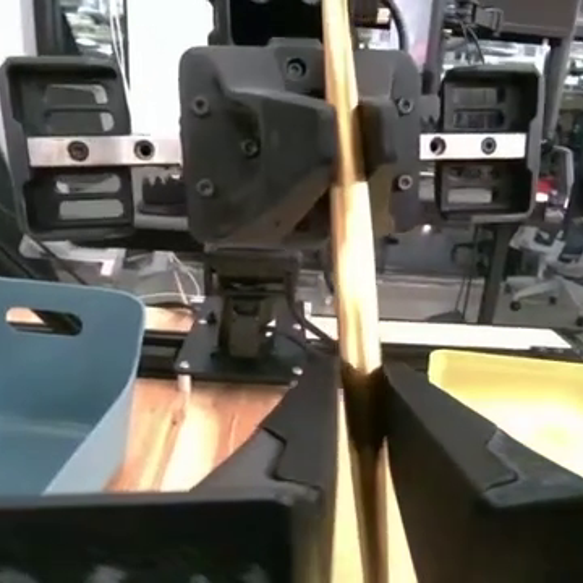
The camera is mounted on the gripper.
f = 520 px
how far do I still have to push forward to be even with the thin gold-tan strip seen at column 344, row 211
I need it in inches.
0.6 inches
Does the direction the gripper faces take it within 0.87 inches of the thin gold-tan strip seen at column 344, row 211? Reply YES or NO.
NO
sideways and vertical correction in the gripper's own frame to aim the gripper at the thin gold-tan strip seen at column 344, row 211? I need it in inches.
left: 0.2 inches, up: 1.3 inches
